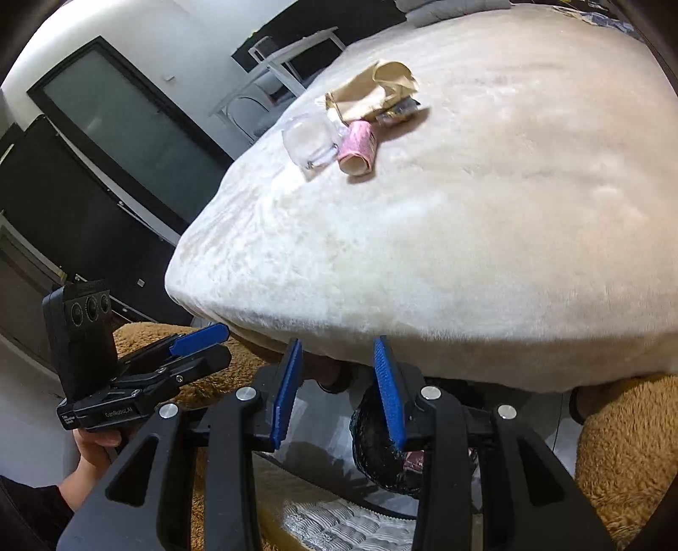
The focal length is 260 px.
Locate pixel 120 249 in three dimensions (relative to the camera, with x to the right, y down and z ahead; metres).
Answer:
(-1.093, -0.164, 0.979)

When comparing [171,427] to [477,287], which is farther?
[477,287]

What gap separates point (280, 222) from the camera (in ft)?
0.927

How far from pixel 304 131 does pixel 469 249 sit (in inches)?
8.87

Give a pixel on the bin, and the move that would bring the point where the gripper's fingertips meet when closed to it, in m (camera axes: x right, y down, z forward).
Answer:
(382, 449), offset (0.096, 0.317, 0.330)

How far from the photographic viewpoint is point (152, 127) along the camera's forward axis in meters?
1.148

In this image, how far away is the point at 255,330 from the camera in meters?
0.328

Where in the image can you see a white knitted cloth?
(339, 526)

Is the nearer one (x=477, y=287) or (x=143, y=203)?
(x=477, y=287)

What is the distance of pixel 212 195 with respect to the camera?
1587 mm

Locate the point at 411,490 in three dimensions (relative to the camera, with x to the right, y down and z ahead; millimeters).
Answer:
(129, 352, 322)

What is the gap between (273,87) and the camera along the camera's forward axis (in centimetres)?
154.8

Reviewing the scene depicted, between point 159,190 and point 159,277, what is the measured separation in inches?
22.37

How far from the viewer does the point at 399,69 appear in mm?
206

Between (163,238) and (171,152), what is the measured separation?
0.639m

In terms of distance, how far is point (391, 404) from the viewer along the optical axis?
0.262 ft

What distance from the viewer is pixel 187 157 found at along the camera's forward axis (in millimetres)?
1398

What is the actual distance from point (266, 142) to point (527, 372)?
0.579m

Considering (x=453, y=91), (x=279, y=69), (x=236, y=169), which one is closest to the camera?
(x=453, y=91)
